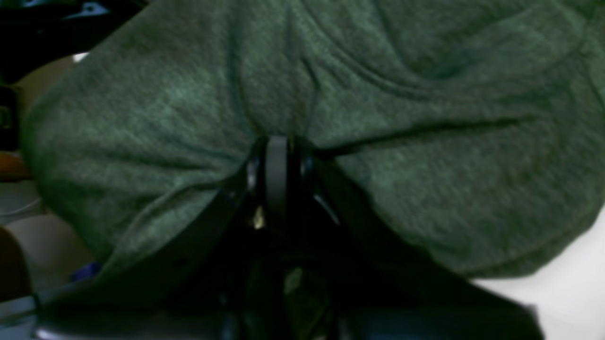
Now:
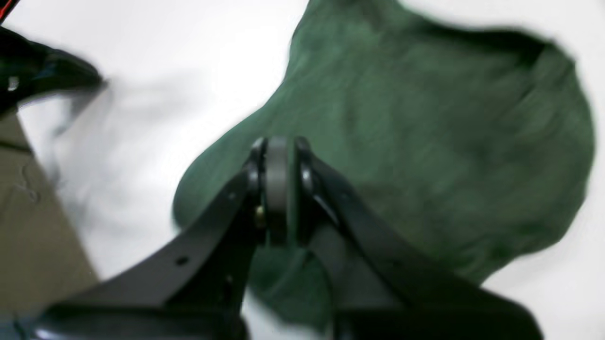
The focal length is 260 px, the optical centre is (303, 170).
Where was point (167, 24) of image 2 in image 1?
out of view
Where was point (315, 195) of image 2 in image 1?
on the gripper
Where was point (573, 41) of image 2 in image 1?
out of view
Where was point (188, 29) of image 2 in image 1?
out of view
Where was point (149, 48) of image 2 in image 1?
out of view
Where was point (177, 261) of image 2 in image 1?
on the gripper
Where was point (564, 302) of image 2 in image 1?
out of view
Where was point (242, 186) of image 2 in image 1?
on the gripper
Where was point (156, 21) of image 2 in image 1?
out of view
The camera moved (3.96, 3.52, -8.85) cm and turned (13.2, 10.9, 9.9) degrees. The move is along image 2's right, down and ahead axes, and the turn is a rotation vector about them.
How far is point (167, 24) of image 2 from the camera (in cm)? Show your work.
Same point in image 1: out of view, so can't triangulate
Depth ≈ 23.9 cm
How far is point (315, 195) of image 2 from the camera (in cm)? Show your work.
Same point in image 1: it moves with the camera, so can't triangulate
Depth ≈ 9.0 cm
